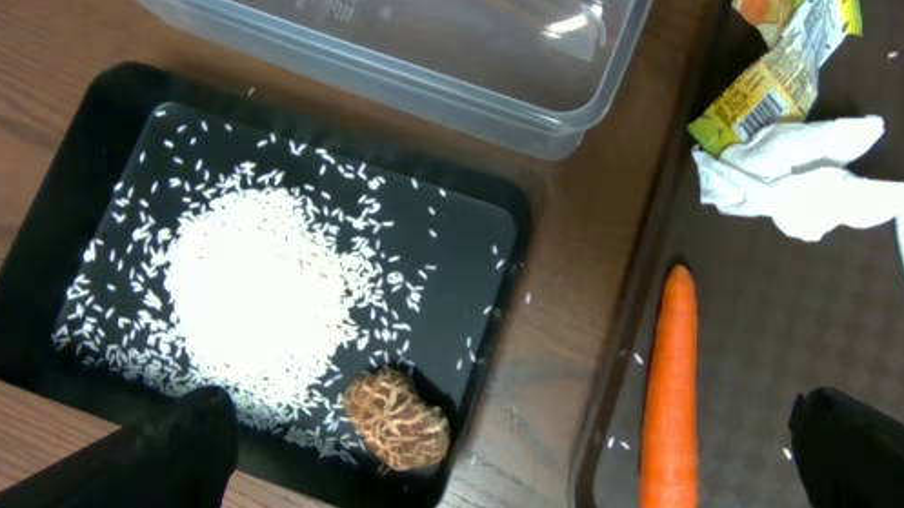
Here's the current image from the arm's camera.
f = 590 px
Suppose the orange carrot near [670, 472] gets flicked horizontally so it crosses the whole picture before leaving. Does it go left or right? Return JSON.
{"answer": "left"}
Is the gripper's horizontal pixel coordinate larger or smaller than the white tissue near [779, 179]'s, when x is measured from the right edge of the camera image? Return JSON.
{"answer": "larger"}
